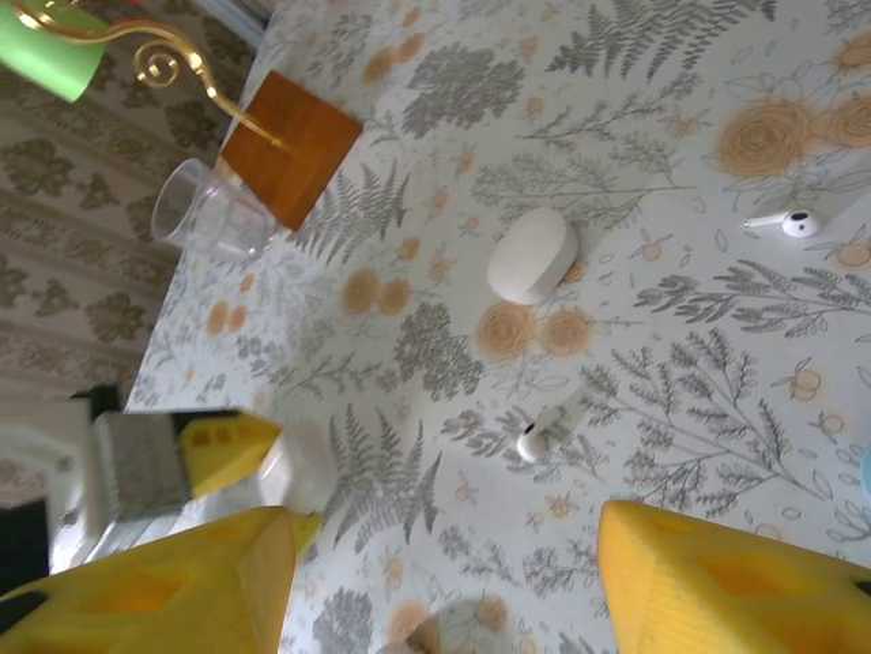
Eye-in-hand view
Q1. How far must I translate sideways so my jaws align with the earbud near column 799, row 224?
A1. right by 16.4cm

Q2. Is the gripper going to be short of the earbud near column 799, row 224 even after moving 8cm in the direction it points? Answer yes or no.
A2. yes

